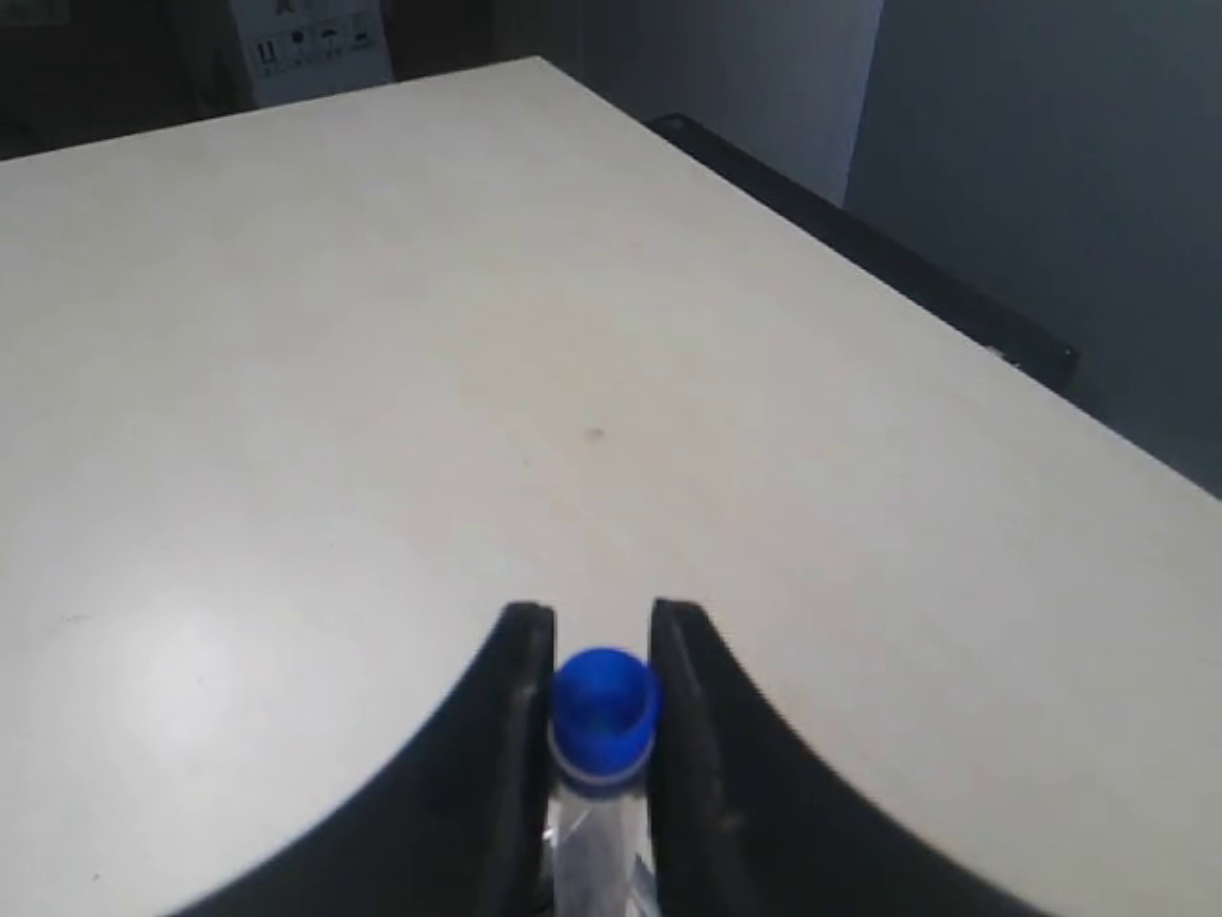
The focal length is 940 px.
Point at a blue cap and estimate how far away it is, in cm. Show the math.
Location: (604, 692)
Edge pixels: (606, 648), (606, 784)
Size in pixels = 784 − 648 = 136 px
Actual size ≈ 1.5 cm
Distance = focal length × actual size / size in pixels = 940 × 1.5 / 136 = 10.4 cm
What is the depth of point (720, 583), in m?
0.34
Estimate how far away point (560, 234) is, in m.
0.54
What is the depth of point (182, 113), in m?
1.61
